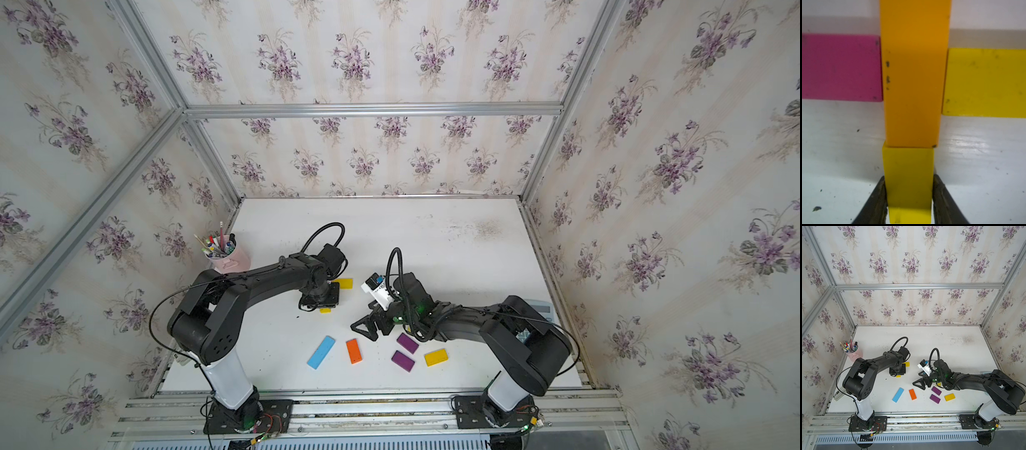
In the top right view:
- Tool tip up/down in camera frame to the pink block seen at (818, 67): up
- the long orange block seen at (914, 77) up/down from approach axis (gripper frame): 2.9 inches up
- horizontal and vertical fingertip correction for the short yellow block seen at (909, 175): 0.0 inches to the left, 0.8 inches up
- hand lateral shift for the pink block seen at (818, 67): 1.7 inches to the left
